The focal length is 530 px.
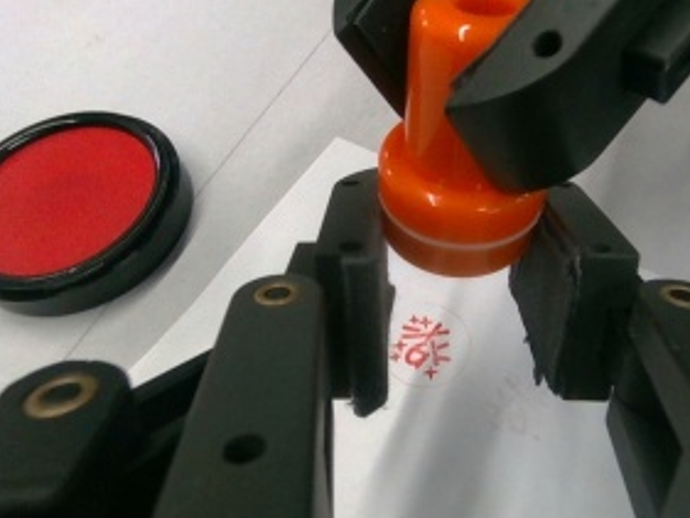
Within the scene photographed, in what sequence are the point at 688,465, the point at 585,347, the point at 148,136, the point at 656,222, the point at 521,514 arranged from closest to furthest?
1. the point at 688,465
2. the point at 585,347
3. the point at 521,514
4. the point at 656,222
5. the point at 148,136

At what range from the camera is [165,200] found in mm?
165

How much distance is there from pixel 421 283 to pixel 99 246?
91 millimetres

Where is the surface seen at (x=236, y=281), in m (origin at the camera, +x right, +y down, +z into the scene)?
(-0.031, 0.006, 0.160)

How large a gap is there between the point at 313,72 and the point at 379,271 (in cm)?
14.6

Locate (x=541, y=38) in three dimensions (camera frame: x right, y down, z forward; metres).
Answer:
(0.023, -0.026, 0.060)

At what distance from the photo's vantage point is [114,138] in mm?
181

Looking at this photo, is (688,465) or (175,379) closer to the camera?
(688,465)

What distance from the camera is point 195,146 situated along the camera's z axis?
0.192m

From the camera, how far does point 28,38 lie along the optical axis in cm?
23.7

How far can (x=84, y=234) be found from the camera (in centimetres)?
16.2

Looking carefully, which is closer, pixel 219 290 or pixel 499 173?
pixel 499 173

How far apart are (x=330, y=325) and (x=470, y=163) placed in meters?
0.031

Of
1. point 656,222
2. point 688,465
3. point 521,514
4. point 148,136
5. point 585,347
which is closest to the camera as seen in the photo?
point 688,465

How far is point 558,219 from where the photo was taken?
0.269ft

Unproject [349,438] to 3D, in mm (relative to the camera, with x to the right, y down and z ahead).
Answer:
(2, 44, 131)

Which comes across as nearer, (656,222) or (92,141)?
(656,222)

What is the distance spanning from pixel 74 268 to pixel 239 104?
82 millimetres

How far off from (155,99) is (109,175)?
4.8 centimetres

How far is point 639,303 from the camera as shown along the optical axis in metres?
0.070

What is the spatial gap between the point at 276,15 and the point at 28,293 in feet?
0.462

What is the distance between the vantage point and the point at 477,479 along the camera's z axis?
12.1 centimetres

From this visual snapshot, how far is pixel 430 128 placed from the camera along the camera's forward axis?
0.239ft
